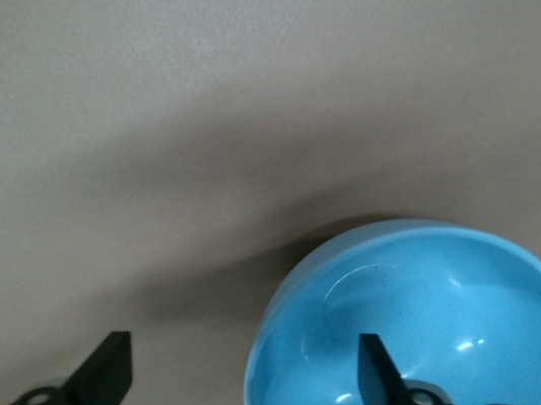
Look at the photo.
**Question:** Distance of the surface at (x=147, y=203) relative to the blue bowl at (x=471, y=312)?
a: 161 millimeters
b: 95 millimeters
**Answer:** a: 161 millimeters

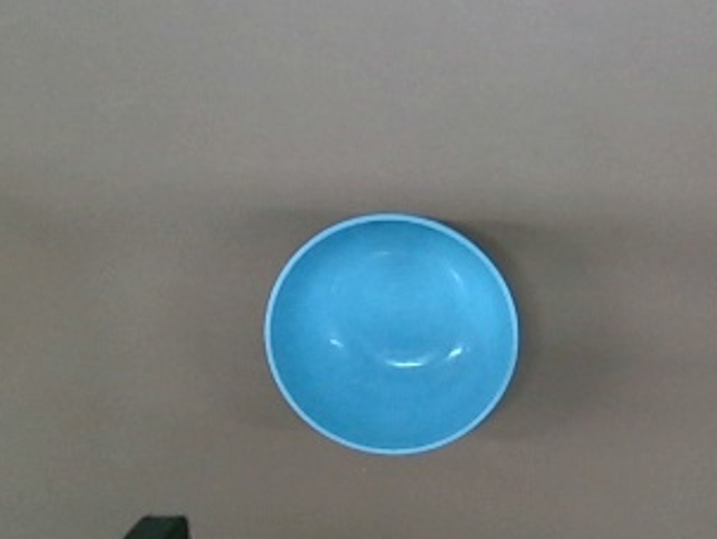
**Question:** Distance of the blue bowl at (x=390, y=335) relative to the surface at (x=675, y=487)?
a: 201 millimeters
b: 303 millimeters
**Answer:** a: 201 millimeters

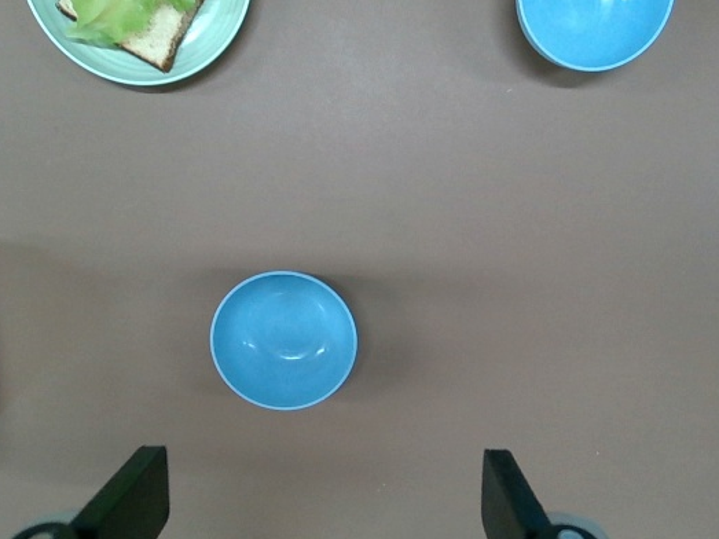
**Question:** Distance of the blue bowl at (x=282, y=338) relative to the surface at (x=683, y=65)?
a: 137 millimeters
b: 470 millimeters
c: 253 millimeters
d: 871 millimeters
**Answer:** b: 470 millimeters

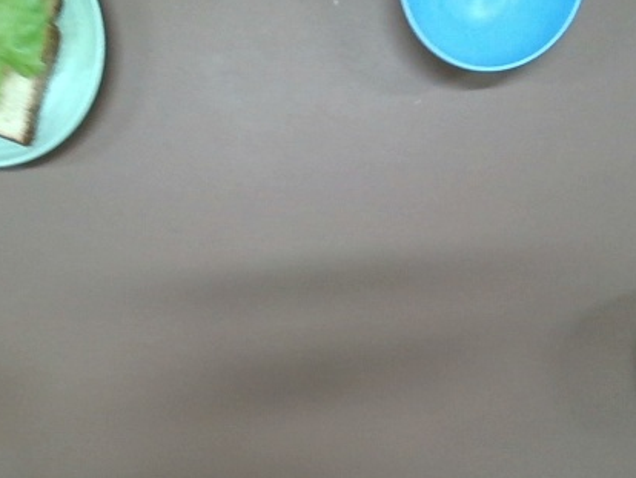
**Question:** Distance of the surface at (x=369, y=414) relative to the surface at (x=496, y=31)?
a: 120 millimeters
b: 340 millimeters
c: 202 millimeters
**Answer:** b: 340 millimeters

